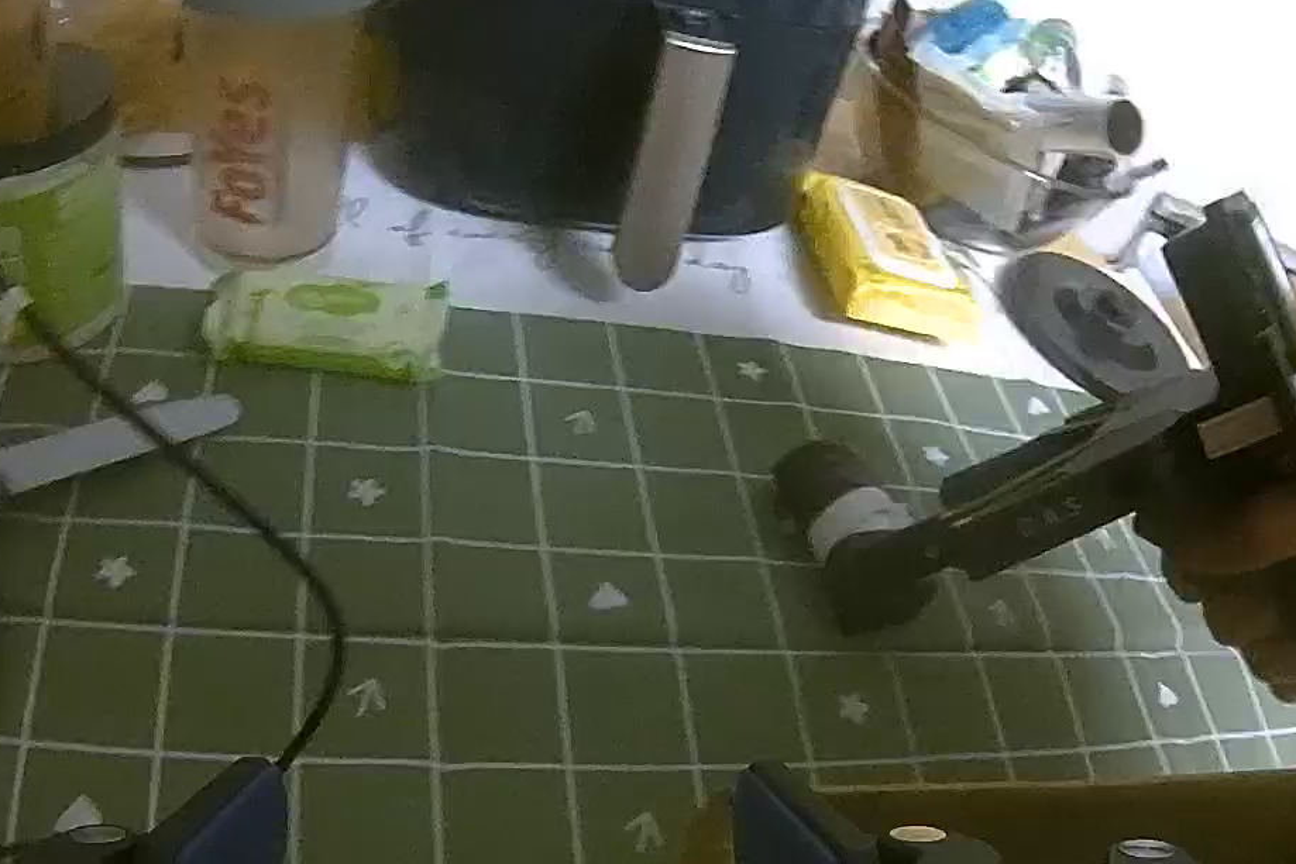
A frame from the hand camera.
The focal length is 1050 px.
Q1. Which side of the green jar, left or right from the camera's view, is nearer to the green wipes pack @ [327, 324] for a hand to reach in?
(A) left
(B) right
A1. B

Q2. To put the green jar on the opposite side of the yellow wipes pack @ [889, 258] in the camera's view, should it be moved right or left?
(A) left
(B) right
A2. B

Q3. With x increasing rightward in the image, would sorting the list [the shaker bottle @ [275, 68], the yellow wipes pack @ [889, 258]] by ascending x leave it unchanged?
(A) no
(B) yes
A3. B

